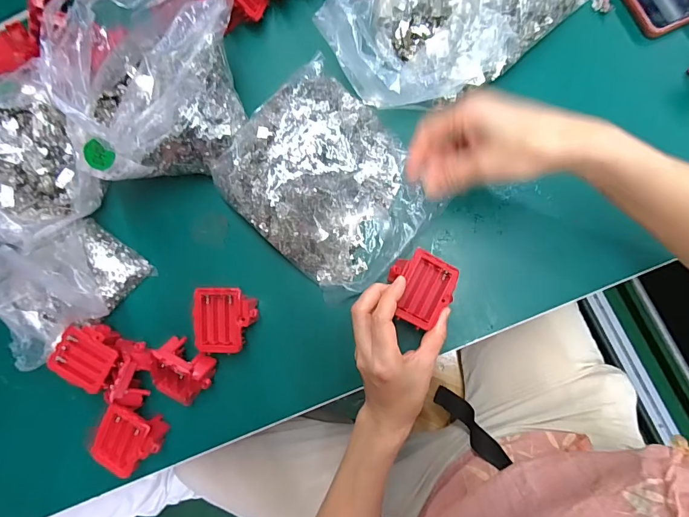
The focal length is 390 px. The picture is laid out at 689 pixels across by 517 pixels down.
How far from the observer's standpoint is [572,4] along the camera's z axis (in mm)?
399

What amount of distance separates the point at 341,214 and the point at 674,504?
33.1 centimetres

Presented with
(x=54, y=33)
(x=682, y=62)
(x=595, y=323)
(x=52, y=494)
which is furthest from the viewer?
(x=595, y=323)

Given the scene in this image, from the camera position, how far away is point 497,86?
41.4 cm

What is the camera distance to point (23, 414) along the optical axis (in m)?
0.46

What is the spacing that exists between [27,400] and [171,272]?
0.754 ft

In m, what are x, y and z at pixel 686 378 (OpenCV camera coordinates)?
(0.781, 0.274, 0.887)

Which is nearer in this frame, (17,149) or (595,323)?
(17,149)

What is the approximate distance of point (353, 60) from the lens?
36.9 centimetres

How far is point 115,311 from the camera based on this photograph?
0.45 m

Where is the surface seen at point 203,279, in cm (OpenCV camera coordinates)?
(-16.1, 2.5, 44.4)

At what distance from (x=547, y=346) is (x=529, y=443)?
0.12 m

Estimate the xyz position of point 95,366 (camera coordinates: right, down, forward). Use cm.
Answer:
(-26.0, 11.3, 40.6)

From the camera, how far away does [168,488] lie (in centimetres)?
72.0

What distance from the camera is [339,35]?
1.199ft

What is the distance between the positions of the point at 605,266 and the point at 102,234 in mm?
540

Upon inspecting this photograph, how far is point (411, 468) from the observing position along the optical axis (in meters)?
0.50

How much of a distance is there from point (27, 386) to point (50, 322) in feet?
0.30

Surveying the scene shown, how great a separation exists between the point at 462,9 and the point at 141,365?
495 millimetres

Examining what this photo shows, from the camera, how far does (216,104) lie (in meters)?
0.40

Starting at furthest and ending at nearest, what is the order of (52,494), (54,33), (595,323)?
(595,323)
(52,494)
(54,33)

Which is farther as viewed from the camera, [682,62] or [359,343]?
[682,62]
